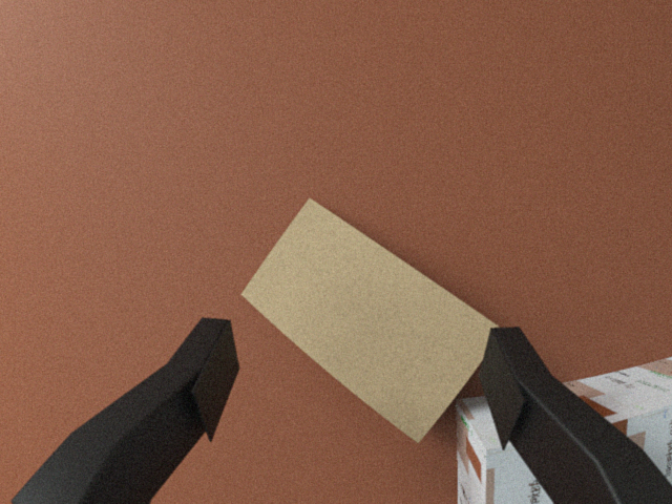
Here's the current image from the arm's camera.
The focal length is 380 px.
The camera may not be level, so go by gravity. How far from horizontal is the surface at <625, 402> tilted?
90°
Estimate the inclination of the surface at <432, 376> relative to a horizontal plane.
15°
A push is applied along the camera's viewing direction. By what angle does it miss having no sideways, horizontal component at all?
10°
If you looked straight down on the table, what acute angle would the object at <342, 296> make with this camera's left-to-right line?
36°
